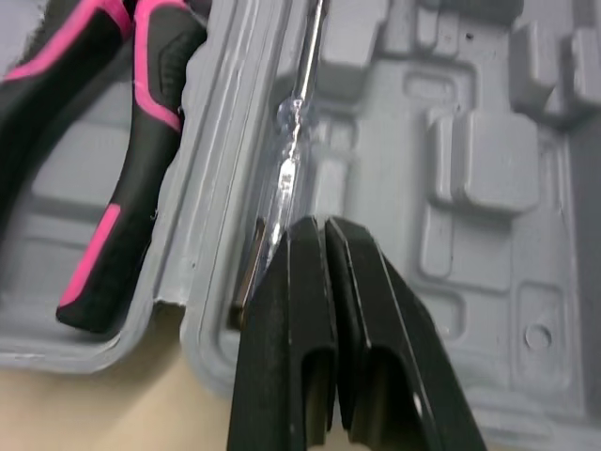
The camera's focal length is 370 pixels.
Q1. Give the depth of the point at (100, 129) relative to the camera. In inches, please.
A1. Approx. 4.5 in.

Q2. Roughly how far is the point at (195, 216) from the point at (246, 46) in the actual scene (inches)?
A2. Approx. 2.1 in.

Q3. Along the viewing direction, how far away is the point at (195, 216) (inches)?
A3. Approx. 3.7 in.

Q4. What depth does the camera see the point at (297, 202) at (inches)?
A4. Approx. 4.2 in.

Q5. Tell me the distance between the camera and the point at (92, 225). In inches, please.
A5. Approx. 4.2 in.

